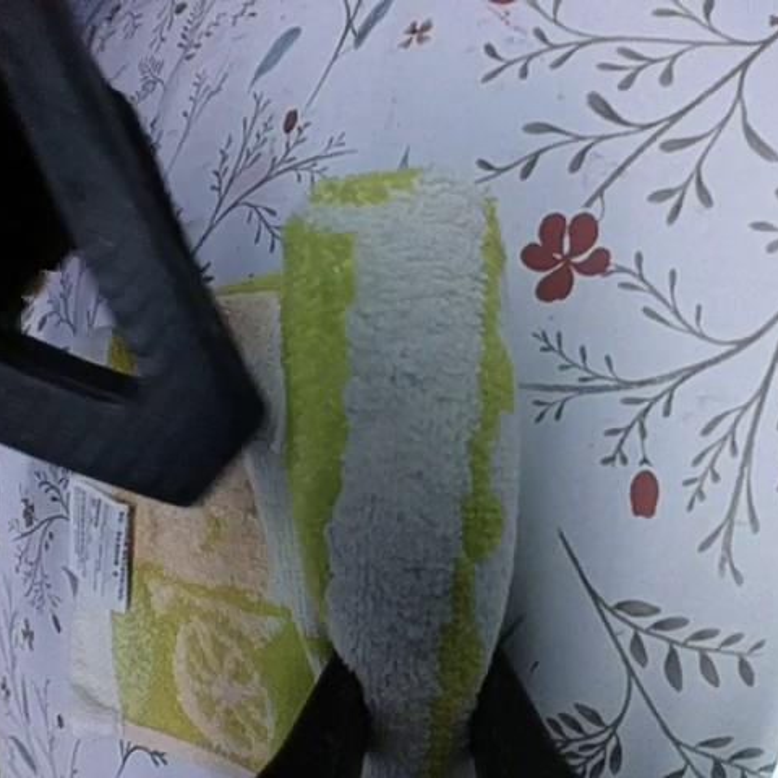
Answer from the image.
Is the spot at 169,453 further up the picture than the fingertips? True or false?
True.

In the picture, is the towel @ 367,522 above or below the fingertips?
Above.

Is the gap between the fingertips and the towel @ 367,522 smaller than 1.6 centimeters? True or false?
False.

